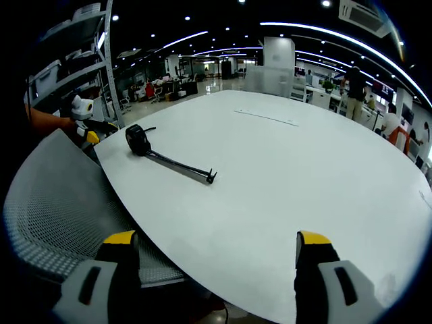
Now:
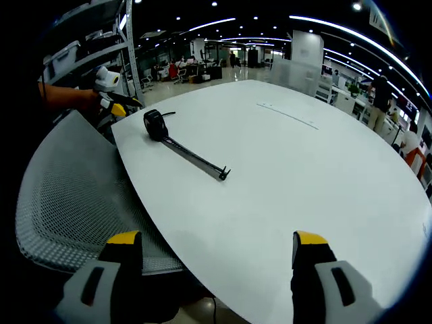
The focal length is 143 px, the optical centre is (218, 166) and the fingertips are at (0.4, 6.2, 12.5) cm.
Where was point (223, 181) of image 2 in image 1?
[211, 184]
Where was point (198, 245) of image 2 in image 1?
[195, 250]
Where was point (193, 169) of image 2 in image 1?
[179, 177]
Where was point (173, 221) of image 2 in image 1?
[166, 230]
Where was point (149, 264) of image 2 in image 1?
[147, 274]
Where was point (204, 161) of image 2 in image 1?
[188, 168]
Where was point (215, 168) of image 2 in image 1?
[201, 172]
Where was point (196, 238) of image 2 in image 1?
[192, 244]
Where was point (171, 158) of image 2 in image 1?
[156, 170]
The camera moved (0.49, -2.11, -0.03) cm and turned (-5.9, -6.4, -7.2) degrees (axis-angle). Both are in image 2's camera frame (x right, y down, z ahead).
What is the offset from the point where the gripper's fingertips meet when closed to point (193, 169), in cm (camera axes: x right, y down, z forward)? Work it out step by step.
Match in image 1: (179, 177)
Lens distortion: too large to triangulate
Depth by eye ≈ 31.2 cm
Right of the camera ≈ -5.5 cm
Down from the camera ≈ 0.5 cm
From the fingertips = (right, down, depth) - fingertips = (-5.5, 0.5, 31.2) - (0.4, 6.2, 12.5) = (-5.9, -5.7, 18.7) cm
Would closing now pinch that exact spot? no
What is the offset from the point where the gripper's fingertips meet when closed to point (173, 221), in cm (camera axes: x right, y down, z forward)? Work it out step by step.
Match in image 1: (166, 230)
Lens distortion: too large to triangulate
Depth by eye ≈ 22.3 cm
Right of the camera ≈ -7.7 cm
Down from the camera ≈ 9.3 cm
From the fingertips = (right, down, depth) - fingertips = (-7.7, 9.3, 22.3) - (0.4, 6.2, 12.5) = (-8.1, 3.1, 9.8) cm
Would closing now pinch that exact spot? no
